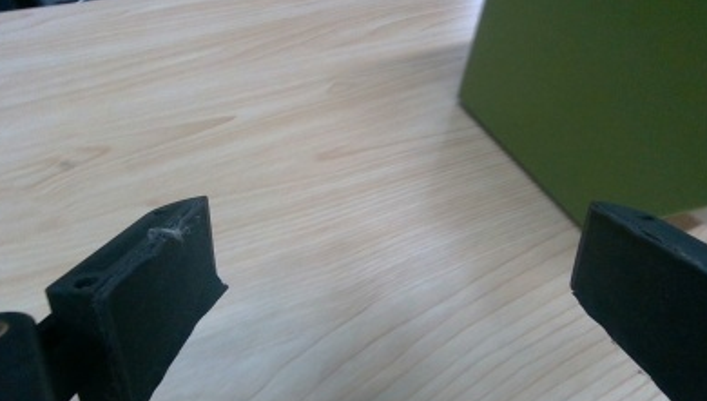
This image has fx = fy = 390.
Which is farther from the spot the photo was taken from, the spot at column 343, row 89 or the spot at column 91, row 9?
spot at column 91, row 9
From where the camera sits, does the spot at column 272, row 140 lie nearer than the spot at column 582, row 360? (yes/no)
No.
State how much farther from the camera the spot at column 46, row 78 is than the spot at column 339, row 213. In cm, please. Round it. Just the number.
6
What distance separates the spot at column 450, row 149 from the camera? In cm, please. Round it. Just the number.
23
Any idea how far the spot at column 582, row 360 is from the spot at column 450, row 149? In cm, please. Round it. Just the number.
13
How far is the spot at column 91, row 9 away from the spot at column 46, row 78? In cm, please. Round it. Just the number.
9
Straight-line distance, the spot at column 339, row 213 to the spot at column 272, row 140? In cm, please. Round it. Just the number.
7
